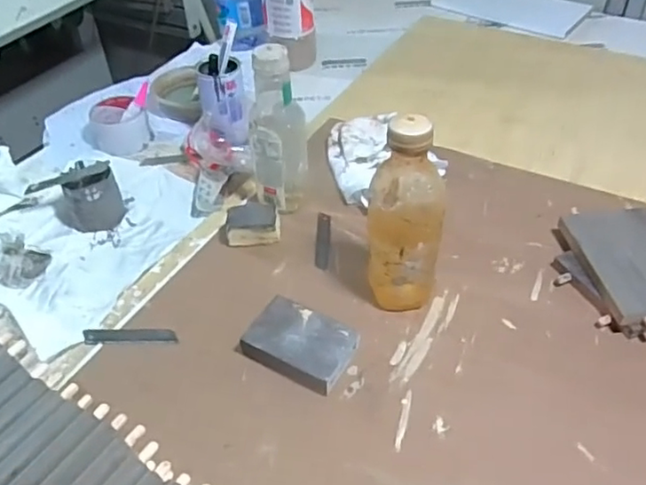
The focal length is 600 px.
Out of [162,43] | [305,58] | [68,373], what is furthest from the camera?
[162,43]

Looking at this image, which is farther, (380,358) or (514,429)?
(380,358)

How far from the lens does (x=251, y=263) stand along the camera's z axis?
27.63 inches

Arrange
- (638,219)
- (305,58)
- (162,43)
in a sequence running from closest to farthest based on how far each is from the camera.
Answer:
(638,219), (305,58), (162,43)

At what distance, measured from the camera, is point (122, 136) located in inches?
35.23

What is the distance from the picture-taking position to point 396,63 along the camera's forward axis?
3.647 feet

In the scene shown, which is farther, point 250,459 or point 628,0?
point 628,0

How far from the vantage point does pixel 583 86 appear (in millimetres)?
1034

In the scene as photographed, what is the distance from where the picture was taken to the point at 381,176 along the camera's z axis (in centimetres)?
55.3

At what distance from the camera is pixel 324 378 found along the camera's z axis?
1.819ft

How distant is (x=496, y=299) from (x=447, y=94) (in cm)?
48.0

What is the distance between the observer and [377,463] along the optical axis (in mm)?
519

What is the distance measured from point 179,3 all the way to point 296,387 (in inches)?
57.53

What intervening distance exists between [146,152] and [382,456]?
60.1 cm

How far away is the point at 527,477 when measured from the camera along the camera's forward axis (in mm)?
499

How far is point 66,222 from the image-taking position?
2.574 ft

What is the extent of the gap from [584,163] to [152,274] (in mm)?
600

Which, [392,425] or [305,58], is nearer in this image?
[392,425]

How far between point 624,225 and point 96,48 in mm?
1839

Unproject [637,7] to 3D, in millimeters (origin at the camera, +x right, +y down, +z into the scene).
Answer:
(643, -480, 1219)

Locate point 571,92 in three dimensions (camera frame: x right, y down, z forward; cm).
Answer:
(42.3, -25.4, 101.4)

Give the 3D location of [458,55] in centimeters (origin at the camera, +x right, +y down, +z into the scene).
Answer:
(25.6, -35.4, 112.9)

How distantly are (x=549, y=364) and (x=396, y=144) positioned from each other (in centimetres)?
26.8
